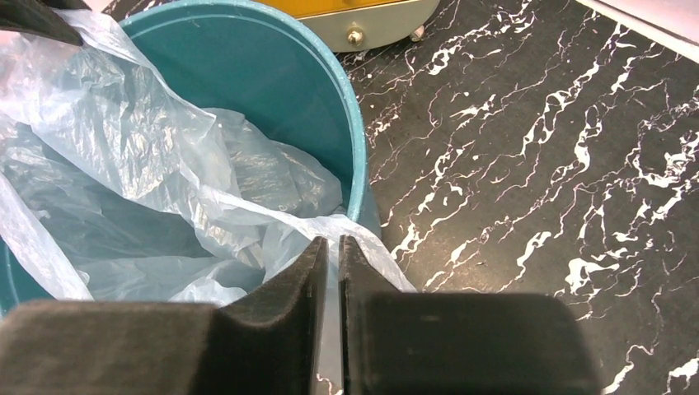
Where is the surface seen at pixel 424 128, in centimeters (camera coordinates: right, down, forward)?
(9.8, -9.6, 47.2)

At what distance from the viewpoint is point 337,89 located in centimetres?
20.1

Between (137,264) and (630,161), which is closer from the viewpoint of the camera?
(137,264)

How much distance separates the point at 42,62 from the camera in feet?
0.75

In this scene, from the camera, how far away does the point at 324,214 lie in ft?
1.28

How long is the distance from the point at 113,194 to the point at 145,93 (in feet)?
0.26

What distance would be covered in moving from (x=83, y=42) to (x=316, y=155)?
22.0 cm

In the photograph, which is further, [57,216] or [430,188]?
[430,188]

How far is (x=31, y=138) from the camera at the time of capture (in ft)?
0.76

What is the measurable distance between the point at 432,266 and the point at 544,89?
26.8 cm

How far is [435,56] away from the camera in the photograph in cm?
49.5

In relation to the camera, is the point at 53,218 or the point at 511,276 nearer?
the point at 53,218

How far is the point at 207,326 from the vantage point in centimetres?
3.8

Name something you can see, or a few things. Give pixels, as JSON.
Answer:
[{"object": "film", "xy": [165, 164]}]

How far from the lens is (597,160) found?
1.370 ft

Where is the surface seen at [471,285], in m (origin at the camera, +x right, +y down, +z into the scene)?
(0.140, 0.097, 0.412)

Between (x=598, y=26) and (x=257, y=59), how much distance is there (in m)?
0.45

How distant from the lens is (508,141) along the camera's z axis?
445mm
